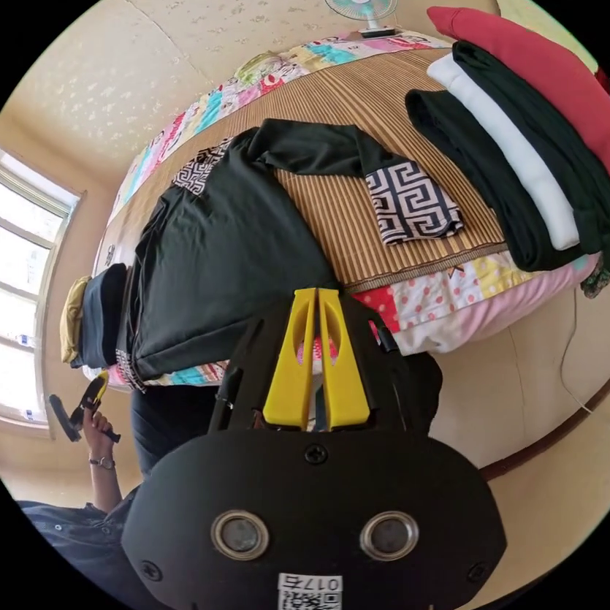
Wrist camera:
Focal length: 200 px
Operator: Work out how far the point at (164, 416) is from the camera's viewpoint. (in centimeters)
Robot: 41.2
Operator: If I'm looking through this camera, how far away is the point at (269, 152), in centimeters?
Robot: 32.9
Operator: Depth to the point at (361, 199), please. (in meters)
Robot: 0.255
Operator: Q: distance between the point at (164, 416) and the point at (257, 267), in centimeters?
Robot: 46.3
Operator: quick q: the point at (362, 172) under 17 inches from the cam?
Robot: yes
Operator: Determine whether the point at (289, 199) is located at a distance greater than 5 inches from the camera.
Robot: yes
